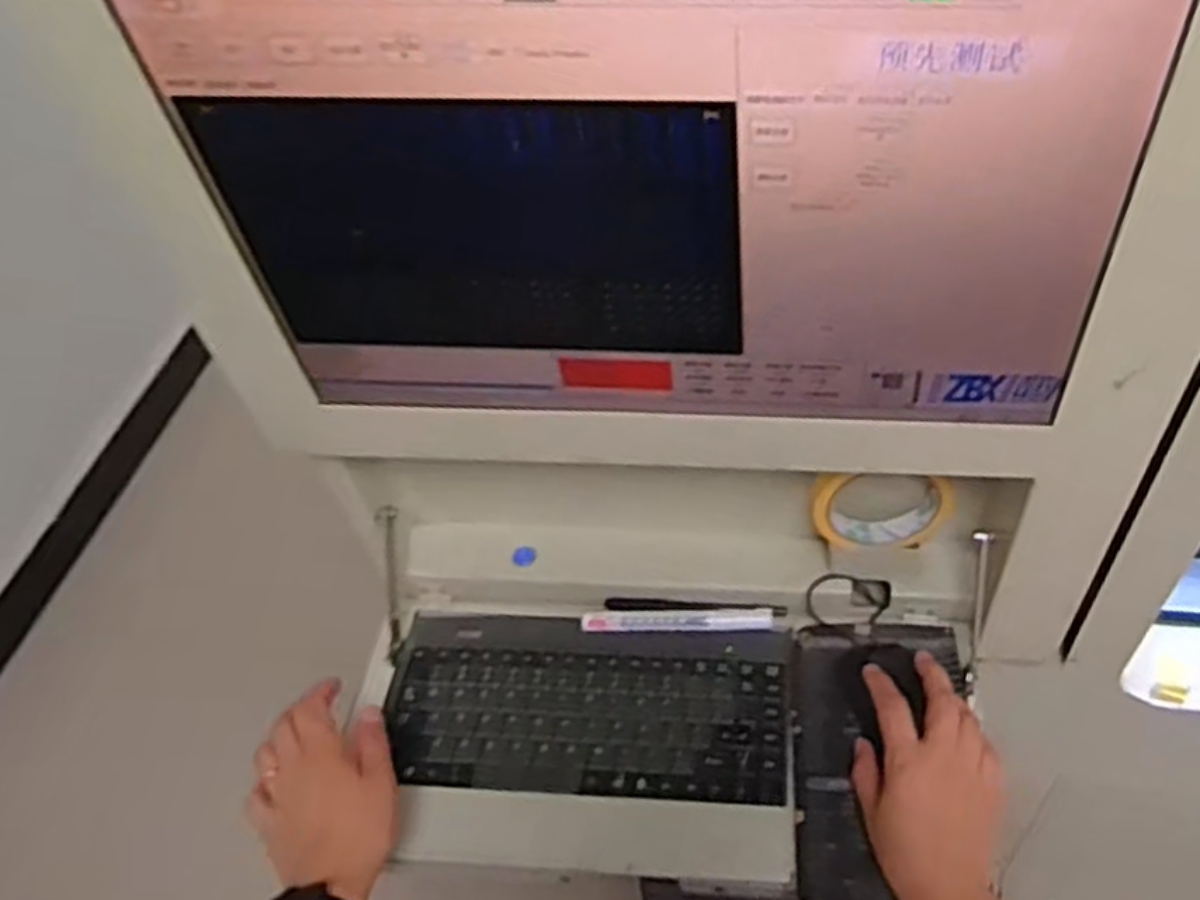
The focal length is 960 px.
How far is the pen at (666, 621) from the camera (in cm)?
71.7
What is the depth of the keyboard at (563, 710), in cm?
68.2
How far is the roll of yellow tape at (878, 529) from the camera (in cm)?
68.0
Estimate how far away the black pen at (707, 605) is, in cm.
72.8
